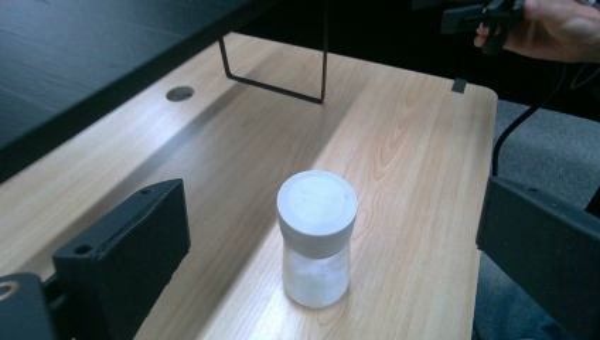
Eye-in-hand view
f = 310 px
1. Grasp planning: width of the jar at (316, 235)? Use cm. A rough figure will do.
approx. 5 cm
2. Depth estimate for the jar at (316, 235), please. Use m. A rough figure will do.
approx. 0.21 m
